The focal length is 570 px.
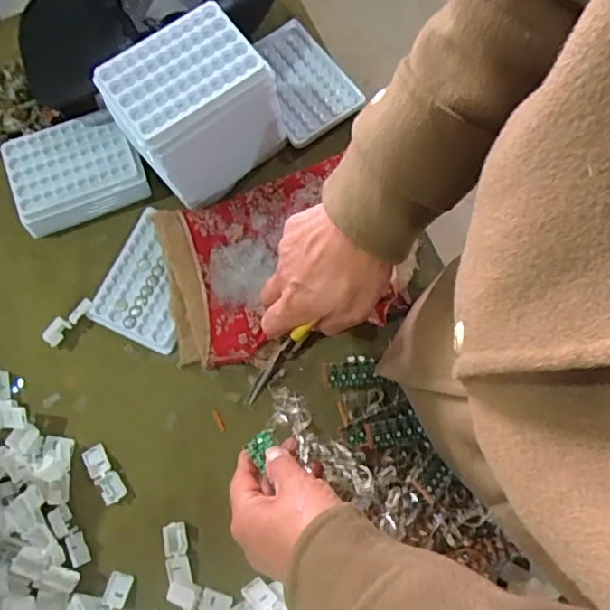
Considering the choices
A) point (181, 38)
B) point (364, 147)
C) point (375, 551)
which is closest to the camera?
point (375, 551)

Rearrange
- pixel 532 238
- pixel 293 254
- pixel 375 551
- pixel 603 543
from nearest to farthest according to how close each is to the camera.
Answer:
1. pixel 603 543
2. pixel 532 238
3. pixel 375 551
4. pixel 293 254

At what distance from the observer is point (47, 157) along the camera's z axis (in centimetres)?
56.9

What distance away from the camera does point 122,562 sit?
495 mm

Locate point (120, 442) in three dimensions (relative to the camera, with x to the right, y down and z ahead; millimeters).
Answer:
(-172, 128, 530)

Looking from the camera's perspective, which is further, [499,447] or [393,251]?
[393,251]

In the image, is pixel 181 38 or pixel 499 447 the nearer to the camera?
pixel 499 447

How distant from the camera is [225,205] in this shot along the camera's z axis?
56.8 cm

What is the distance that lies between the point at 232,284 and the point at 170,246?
6.9 cm

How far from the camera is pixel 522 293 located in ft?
0.667

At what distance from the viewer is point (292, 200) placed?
574 millimetres

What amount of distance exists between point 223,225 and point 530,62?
1.087ft

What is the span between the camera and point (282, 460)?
397mm

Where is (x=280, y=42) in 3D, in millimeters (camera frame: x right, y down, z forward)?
(-27, -286, 626)

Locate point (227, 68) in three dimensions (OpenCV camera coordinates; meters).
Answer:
(-0.065, -0.198, 0.481)

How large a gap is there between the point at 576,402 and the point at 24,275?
535mm

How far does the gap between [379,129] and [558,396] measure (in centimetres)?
19.7

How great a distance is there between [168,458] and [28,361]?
16.9cm

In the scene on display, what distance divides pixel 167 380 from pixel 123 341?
58 mm

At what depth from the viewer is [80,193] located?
56.2 cm

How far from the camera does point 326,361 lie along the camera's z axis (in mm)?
549

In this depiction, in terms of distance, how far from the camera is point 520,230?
0.201m

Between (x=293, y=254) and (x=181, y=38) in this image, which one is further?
(x=181, y=38)
